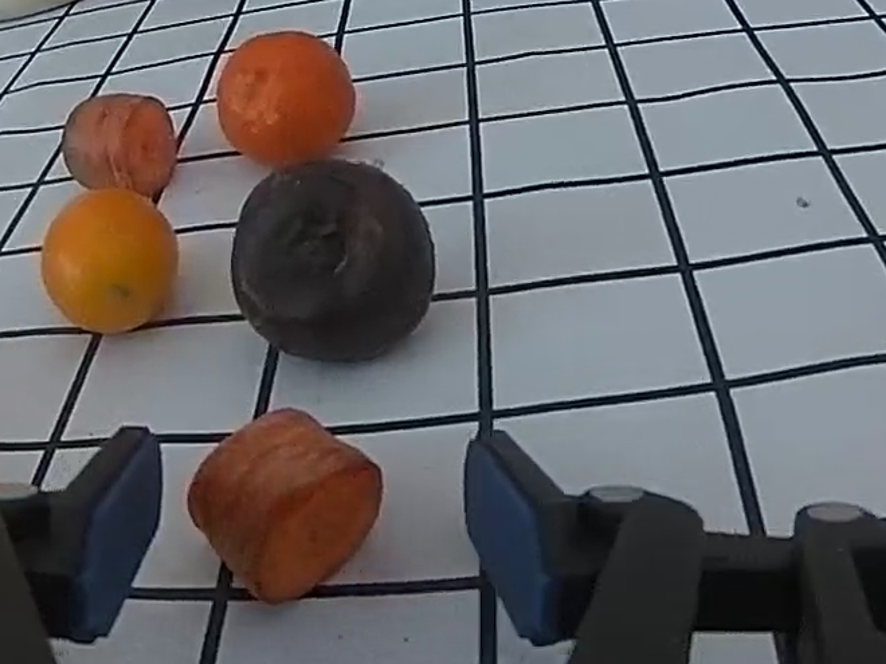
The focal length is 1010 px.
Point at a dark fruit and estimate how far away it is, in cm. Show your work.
Location: (334, 251)
Opposite edges: (231, 260), (434, 260)
Size in the image = 434 - 231 = 203 px
Actual size ≈ 4.3 cm
Depth = focal length · actual size / size in the image = 1010 · 4.3 / 203 = 21.4 cm
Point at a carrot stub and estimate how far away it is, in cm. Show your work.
Location: (282, 499)
Opposite edges: (221, 560), (347, 442)
Size in the image = √((347 - 221)² + (560 - 442)²) = 173 px
Actual size ≈ 2.9 cm
Depth = focal length · actual size / size in the image = 1010 · 2.9 / 173 = 16.9 cm
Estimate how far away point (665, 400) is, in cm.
18.4
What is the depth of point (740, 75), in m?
0.281
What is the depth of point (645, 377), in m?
0.191
